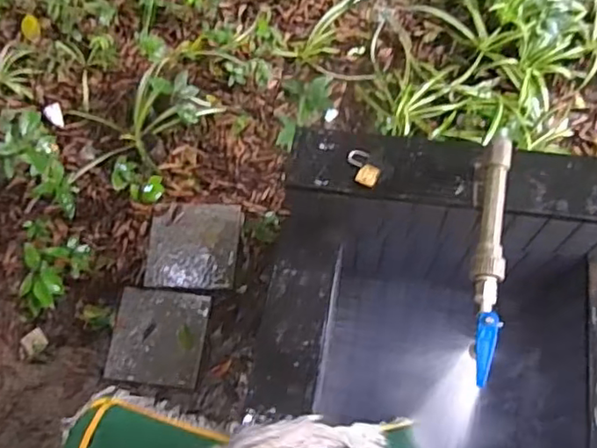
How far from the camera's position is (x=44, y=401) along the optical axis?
4.125 feet

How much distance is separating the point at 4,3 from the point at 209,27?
1.719ft

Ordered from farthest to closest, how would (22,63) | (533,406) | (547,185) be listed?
(22,63)
(533,406)
(547,185)

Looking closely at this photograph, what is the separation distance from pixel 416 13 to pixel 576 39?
38.2 cm

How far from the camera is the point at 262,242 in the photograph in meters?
1.327

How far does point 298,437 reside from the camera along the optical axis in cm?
71.4

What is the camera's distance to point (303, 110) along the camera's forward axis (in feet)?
4.158

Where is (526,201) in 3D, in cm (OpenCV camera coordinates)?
(32.9, -3.2, 85.0)

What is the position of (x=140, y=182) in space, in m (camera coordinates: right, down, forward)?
(-0.342, -0.091, 1.315)

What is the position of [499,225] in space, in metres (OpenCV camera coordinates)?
(0.250, 0.002, 0.735)

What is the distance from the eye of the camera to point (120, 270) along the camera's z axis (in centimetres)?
132.0

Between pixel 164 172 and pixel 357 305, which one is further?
pixel 164 172

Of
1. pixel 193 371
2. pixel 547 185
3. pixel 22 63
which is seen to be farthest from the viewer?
pixel 22 63

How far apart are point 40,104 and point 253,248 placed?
2.036ft

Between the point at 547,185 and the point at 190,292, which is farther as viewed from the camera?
the point at 190,292

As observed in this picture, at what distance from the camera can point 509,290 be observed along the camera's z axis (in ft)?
3.758

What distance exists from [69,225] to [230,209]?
0.350 m

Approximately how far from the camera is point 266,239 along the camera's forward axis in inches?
52.31

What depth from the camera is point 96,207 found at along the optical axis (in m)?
1.359

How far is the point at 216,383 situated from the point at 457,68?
0.903 meters

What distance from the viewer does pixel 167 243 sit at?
52.39 inches

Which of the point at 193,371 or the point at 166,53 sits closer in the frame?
the point at 193,371

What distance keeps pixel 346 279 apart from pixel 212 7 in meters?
0.749
